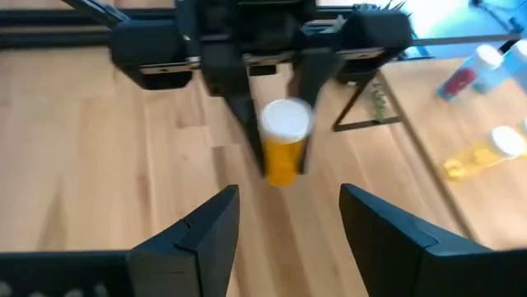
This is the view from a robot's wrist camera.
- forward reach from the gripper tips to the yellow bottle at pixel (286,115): 4.4 centimetres.
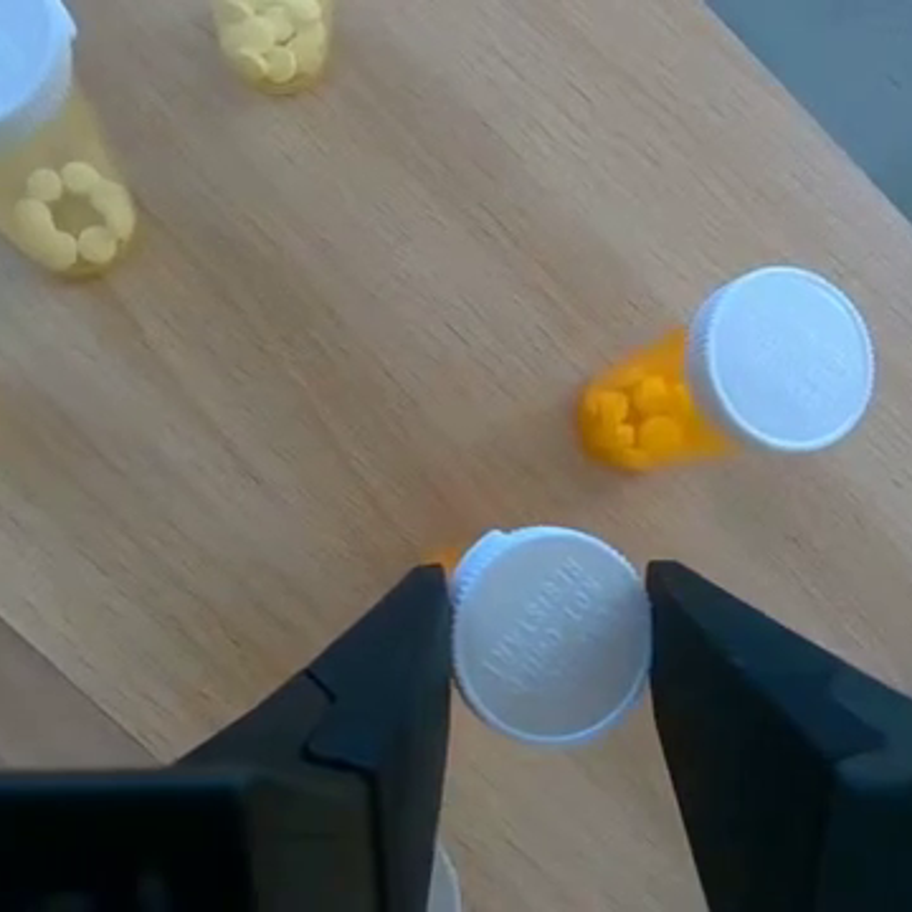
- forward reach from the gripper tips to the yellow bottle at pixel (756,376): 1.3 centimetres.
